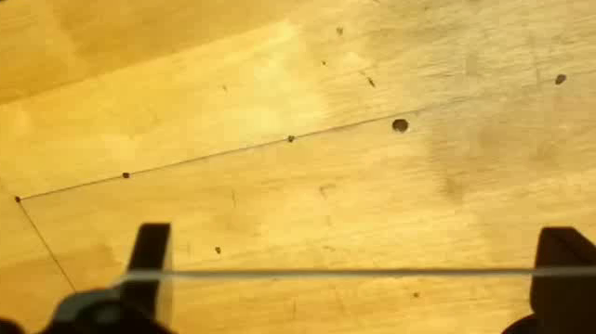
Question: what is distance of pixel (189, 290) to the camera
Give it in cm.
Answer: 53 cm

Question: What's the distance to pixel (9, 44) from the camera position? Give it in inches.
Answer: 17 in

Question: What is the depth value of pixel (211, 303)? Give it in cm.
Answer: 53 cm

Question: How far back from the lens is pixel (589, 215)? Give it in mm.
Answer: 432 mm

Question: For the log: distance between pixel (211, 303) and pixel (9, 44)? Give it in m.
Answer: 0.25 m

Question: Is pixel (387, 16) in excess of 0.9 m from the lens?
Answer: nope

